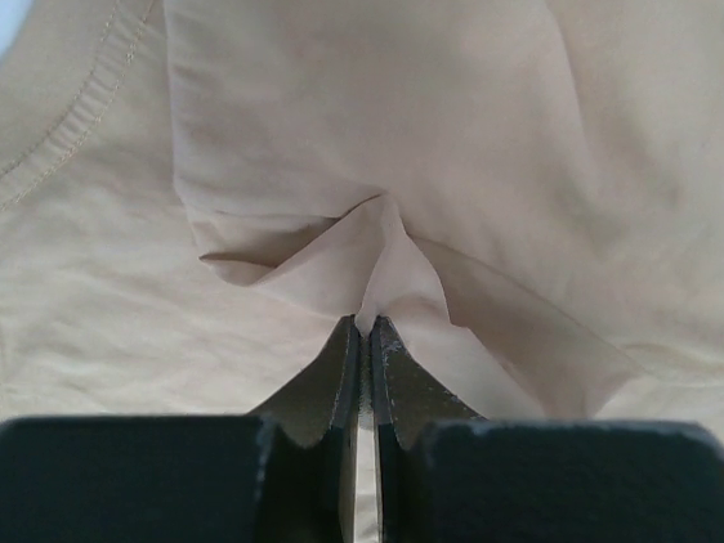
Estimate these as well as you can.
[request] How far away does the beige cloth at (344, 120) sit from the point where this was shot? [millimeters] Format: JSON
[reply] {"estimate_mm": 165}
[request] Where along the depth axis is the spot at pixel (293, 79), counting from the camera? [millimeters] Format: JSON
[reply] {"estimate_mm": 157}
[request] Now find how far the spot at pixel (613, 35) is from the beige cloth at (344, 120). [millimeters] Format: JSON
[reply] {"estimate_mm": 88}
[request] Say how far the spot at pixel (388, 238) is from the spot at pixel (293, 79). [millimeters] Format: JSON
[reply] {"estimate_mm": 61}
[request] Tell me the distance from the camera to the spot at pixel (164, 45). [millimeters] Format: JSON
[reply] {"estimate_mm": 145}
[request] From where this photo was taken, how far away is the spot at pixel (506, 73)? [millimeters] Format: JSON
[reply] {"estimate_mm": 162}
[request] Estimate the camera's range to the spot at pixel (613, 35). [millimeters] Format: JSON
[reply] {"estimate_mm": 153}
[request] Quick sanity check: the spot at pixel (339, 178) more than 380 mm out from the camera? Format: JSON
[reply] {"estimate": false}
